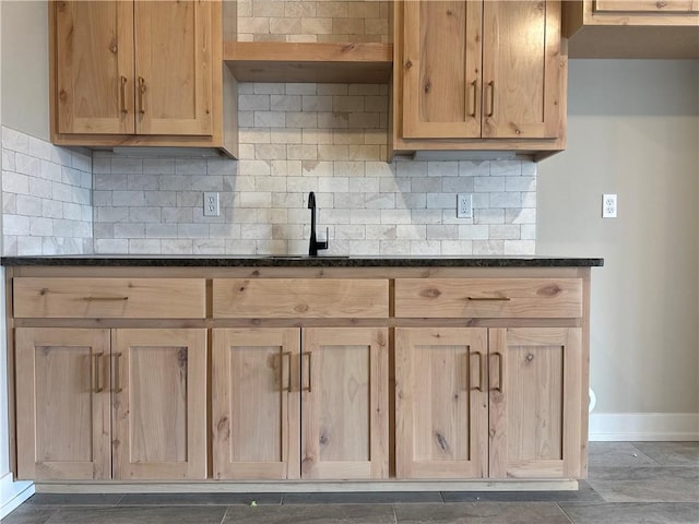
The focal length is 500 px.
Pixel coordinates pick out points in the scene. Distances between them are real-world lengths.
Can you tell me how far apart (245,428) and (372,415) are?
18.2 inches

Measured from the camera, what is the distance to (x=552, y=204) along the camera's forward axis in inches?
96.1

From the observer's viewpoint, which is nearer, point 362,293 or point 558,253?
point 362,293

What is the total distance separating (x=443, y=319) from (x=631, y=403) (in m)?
1.35

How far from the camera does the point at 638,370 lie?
2486 mm

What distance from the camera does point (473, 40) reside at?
2.01 m

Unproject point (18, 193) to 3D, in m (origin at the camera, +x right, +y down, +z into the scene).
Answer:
(-1.24, -0.25, 1.87)

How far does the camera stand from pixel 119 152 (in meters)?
2.35

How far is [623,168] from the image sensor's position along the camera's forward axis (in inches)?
96.2

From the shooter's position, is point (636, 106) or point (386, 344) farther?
point (636, 106)

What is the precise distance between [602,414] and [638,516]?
776 millimetres

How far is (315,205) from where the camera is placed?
2.29 meters

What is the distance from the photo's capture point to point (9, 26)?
5.91 feet

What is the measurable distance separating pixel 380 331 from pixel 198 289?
2.19 feet

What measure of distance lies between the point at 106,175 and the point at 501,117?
1.82m

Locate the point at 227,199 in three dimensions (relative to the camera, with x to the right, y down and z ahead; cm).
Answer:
(-58, -30, 241)

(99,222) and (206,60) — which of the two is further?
(99,222)

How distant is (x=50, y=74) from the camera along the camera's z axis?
2029 mm

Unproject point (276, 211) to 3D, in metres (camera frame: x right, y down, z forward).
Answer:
(-0.35, -0.24, 2.41)

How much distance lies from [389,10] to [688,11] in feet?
3.90

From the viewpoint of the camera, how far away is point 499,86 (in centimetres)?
203
